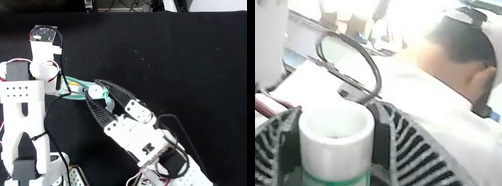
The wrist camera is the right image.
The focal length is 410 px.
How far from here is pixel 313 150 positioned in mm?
116

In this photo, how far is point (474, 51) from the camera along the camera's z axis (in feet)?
2.690

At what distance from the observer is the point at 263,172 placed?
3.88 inches

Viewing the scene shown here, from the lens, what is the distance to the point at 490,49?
0.825 meters

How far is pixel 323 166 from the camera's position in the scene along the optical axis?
4.66 inches

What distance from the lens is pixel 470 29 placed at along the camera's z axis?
32.16 inches
